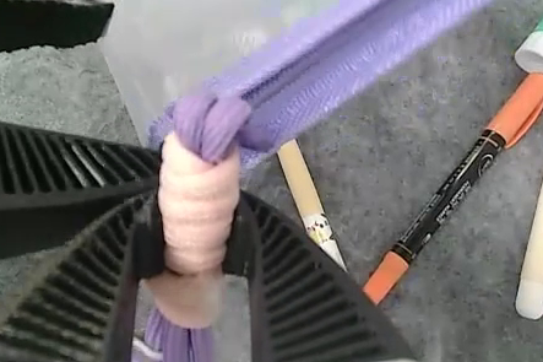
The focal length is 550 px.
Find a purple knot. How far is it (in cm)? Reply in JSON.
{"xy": [211, 127], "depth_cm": 10.7}
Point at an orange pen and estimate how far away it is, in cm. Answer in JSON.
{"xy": [461, 190], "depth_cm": 25.7}
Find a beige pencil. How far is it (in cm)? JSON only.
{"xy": [310, 203], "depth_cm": 25.7}
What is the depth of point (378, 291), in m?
0.246
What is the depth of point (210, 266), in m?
0.117
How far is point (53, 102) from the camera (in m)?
0.288
